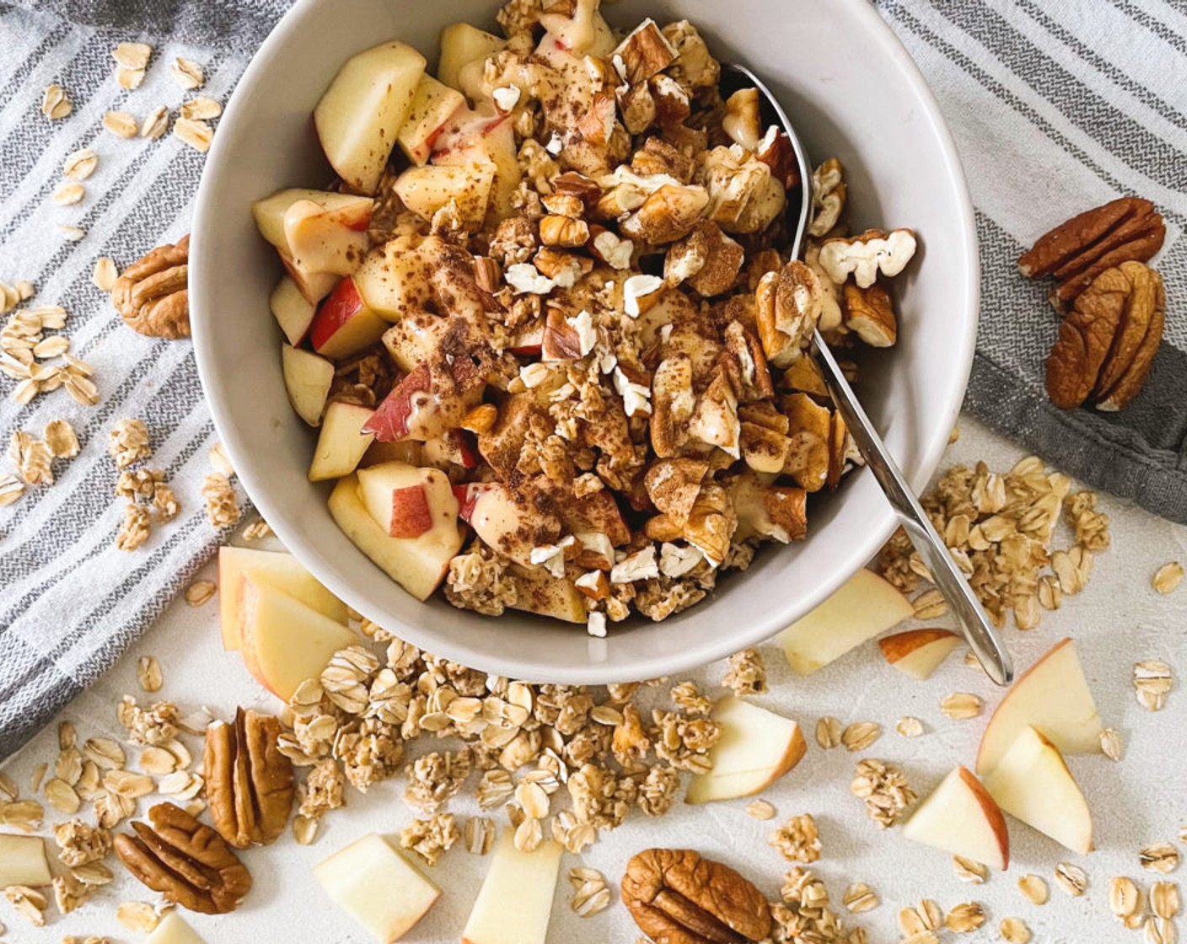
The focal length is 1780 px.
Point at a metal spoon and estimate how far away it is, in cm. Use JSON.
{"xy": [884, 463], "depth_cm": 36.3}
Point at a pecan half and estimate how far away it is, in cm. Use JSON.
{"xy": [1108, 339], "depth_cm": 41.3}
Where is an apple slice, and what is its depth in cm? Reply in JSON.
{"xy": [367, 110], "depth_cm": 37.4}
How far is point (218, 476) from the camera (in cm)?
42.6
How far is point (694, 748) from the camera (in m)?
0.425
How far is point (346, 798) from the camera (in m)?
0.429
